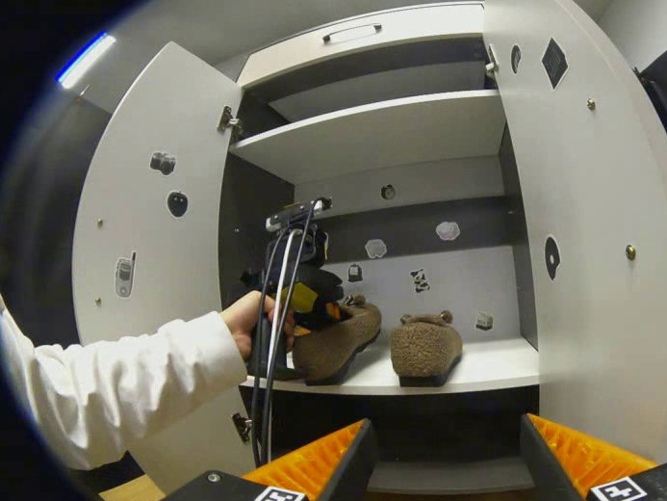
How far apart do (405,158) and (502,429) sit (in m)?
0.685

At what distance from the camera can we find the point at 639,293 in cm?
8.5

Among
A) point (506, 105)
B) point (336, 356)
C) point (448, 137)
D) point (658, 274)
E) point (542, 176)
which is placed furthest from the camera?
point (448, 137)

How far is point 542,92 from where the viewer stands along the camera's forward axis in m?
0.180

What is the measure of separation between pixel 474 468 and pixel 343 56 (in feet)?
2.723

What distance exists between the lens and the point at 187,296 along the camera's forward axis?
417 mm

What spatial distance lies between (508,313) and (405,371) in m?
0.379

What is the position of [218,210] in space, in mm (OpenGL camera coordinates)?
(-203, 78, -500)

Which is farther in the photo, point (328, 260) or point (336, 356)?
point (328, 260)

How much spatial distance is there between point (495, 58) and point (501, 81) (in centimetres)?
5.5

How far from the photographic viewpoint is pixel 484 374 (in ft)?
1.096

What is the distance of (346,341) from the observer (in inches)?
17.01

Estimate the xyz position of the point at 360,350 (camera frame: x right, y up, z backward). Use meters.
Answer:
(0.036, -0.176, -0.460)

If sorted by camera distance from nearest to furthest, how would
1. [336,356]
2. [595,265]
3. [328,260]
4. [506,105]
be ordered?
[595,265] → [506,105] → [336,356] → [328,260]

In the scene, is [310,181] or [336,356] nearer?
[336,356]

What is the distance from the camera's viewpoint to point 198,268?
44.8 centimetres

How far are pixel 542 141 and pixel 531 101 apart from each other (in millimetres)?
52

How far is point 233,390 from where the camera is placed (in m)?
0.457

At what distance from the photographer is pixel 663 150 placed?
6.2 cm

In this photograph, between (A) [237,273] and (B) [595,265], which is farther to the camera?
(A) [237,273]

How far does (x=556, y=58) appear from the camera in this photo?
0.132m

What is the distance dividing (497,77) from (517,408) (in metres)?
0.742

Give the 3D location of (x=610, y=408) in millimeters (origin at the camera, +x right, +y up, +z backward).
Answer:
(151, -105, -99)
